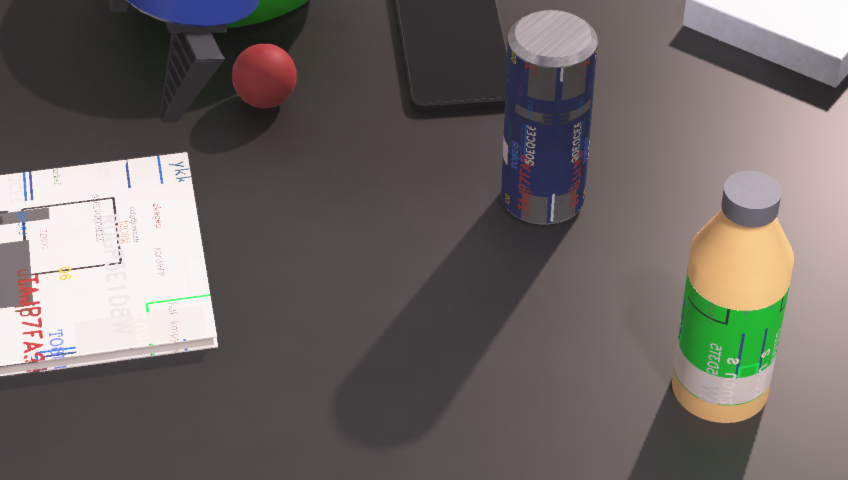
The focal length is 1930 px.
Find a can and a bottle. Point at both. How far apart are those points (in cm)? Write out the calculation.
Can: pixel (547, 116), depth ≈ 114.7 cm
Bottle: pixel (734, 303), depth ≈ 103.0 cm
Difference in the image plane ≈ 14.1 cm
Depth difference = 114.7 − 103.0 = 11.7 cm
Straight-line distance = √(difference in the image plane² + depth difference²) = √(14.1² + 11.7²) = 18.3 cm
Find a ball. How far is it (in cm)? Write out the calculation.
Location: (264, 75)
Edge pixels: (232, 76), (296, 76)
Apparent span = 296 − 232 = 64 px
True span ≈ 4.2 cm
Distance = focal length × true span ÷ apparent span = 1930 × 4.2 ÷ 64 = 126.7 cm
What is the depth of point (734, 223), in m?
1.014
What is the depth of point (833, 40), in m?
1.309
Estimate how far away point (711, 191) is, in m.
1.237
